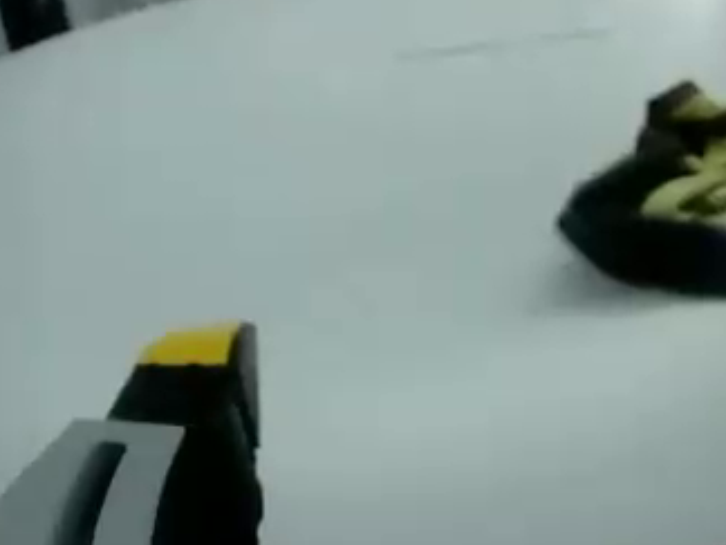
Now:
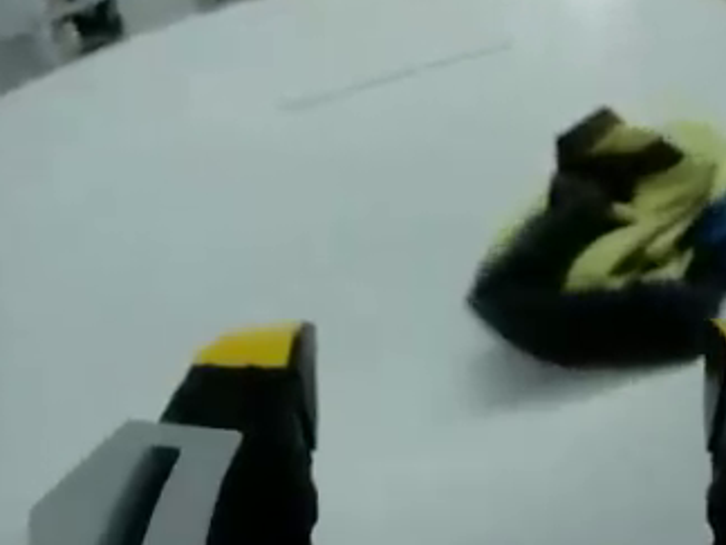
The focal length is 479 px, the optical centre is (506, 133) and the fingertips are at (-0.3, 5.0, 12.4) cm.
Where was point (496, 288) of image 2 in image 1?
[583, 205]
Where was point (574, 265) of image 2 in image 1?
[650, 196]
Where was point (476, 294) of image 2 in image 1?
[566, 212]
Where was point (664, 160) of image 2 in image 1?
out of view
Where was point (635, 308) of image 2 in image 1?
[695, 242]
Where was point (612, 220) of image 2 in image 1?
[684, 169]
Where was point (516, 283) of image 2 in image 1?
[601, 205]
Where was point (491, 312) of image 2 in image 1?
[577, 228]
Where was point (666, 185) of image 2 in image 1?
out of view
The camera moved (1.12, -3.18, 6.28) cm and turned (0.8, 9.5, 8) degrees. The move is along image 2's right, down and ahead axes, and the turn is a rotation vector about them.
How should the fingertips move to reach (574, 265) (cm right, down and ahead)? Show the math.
Match in image 1: (650, 196)
Lens distortion: small
Corrected for the turn = (650, 196) rotated by (-0.8, -9.5, -8) degrees = (575, 186)
Parallax in y = 186 - 265 = -79 px
Pixels from centre = 186 - 133 = 53 px
Depth = (focal length * move down - pixels from centre * move ahead) / parallax = (479 * (-3.18) - 53 * 6.28) / (-79) = (-1523.22 - 332.84) / (-79) = -1856.06 / (-79) = 23.5 cm
Right of the camera ≈ 3.5 cm
Down from the camera ≈ 6.7 cm
Offset = (right, down, depth) - fingertips = (3.5, 6.7, 23.5) - (-0.3, 5.0, 12.4) = (3.8, 1.7, 11.1) cm
Between the fingers? no
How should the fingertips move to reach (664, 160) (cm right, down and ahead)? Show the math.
Match in image 1: out of view, so can't triangulate
Depth by eye ≈ 26.4 cm
Right of the camera ≈ 9.1 cm
Down from the camera ≈ 1.6 cm
Offset = (right, down, depth) - fingertips = (9.1, 1.6, 26.4) - (-0.3, 5.0, 12.4) = (9.4, -3.4, 14.0) cm
Between the fingers? no
